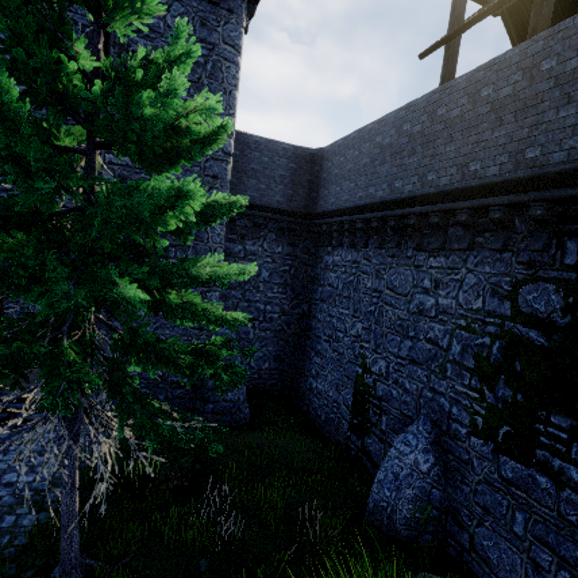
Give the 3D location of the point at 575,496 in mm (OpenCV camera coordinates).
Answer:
(4662, 3370, 6249)

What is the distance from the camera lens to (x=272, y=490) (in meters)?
10.4

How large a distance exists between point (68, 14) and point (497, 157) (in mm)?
12050

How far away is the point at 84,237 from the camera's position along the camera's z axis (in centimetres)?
626

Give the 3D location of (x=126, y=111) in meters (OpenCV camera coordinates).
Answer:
(-1.90, -2.09, 5.67)

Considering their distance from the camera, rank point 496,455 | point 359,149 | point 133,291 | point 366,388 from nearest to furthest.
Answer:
1. point 133,291
2. point 496,455
3. point 366,388
4. point 359,149

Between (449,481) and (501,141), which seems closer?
(501,141)

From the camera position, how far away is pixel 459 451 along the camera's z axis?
8894mm

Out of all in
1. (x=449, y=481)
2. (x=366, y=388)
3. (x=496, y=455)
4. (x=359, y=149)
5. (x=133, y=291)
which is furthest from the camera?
(x=359, y=149)

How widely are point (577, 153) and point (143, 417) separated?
7.72 meters

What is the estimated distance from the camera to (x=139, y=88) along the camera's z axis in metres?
6.26

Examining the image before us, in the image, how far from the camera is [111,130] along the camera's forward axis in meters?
6.03

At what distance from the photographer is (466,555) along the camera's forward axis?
27.3 ft

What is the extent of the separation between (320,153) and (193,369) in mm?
13071

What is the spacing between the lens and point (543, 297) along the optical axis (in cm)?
735

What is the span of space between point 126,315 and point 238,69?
430 inches

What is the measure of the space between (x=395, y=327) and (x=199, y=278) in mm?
7716

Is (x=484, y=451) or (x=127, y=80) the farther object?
(x=484, y=451)

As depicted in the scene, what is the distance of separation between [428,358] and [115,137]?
7999 mm

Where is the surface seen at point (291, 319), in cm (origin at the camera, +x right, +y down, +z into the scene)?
(18, 138, 1883)

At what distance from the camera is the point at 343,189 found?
1512 centimetres

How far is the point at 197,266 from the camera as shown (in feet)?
19.0
